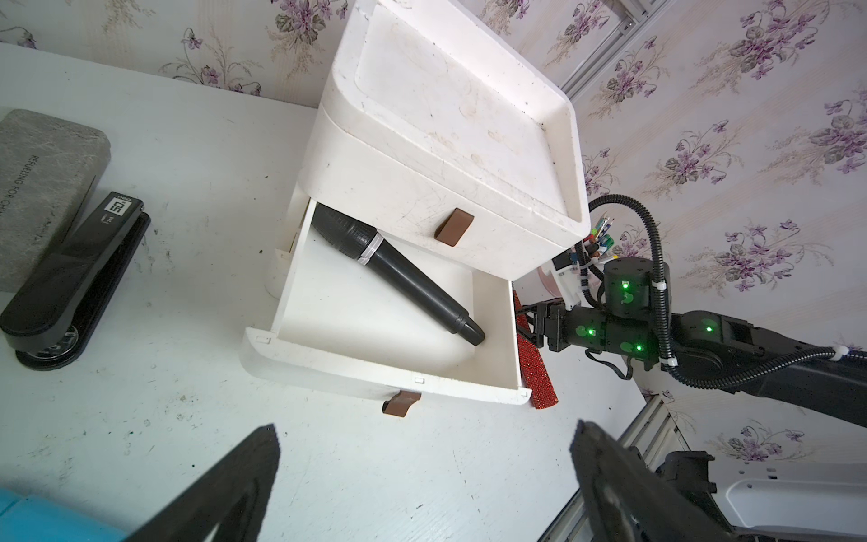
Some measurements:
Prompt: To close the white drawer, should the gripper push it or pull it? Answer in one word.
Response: Push

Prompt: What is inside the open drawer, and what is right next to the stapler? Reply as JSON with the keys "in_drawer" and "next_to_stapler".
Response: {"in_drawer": "black microphone", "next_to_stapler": "grey block-like object"}

Prompt: sideways offset the glossy stapler at 70,290 vs gripper
I need it in cm. Round it.
Response: left: 27 cm

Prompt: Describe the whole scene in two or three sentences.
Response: A white drawer unit with brown pull tabs stands on a scuffed white table, and its lower drawer is open with a black microphone inside. A black stapler and a grey block-like object lie to the left, and part of a blue object shows in the bottom left corner. A black robot arm with green lights reaches in from the right, in front of floral wallpaper.

Prompt: how much further does the gripper need to advance to be level with the black microphone at 398,278
I need it in cm. Round it.
Response: approximately 22 cm

Prompt: Forward gap along the approach axis between gripper tips and the glossy stapler at 70,290 in cm? Round it.
Response: approximately 14 cm

